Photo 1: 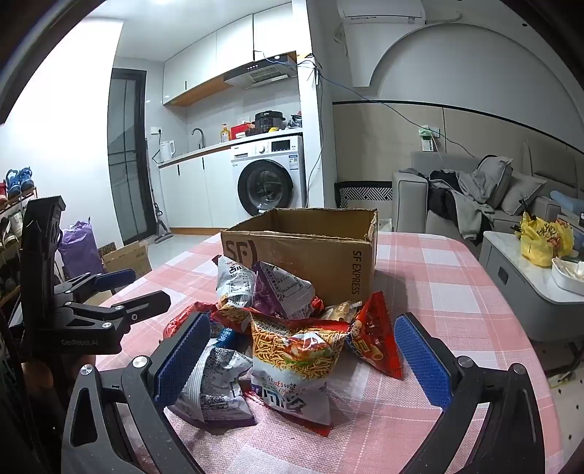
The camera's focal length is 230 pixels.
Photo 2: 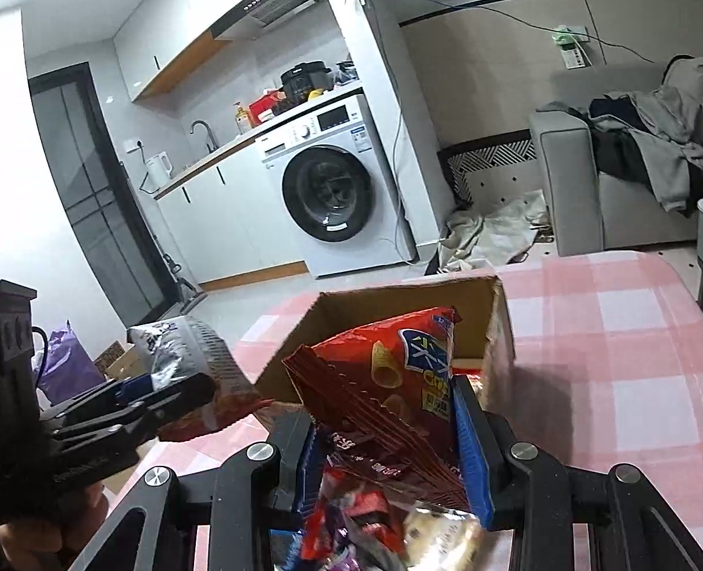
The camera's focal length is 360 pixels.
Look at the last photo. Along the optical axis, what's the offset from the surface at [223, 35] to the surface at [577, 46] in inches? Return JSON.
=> {"estimate_in": -18.9}
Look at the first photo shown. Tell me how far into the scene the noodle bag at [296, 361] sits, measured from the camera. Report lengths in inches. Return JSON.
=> {"estimate_in": 5.7}
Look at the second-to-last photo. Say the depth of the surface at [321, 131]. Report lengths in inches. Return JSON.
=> {"estimate_in": 61.2}
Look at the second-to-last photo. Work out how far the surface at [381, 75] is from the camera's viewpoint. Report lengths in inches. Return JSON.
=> {"estimate_in": 64.2}
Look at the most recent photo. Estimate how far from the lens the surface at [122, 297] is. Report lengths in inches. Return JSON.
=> {"estimate_in": 89.5}
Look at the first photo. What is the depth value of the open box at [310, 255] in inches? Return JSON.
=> {"estimate_in": 9.8}
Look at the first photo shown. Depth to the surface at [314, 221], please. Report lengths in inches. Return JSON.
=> {"estimate_in": 15.6}
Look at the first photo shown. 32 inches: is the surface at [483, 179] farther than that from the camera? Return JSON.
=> {"estimate": true}
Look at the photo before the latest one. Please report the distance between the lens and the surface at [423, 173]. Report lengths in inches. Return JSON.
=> {"estimate_in": 68.2}
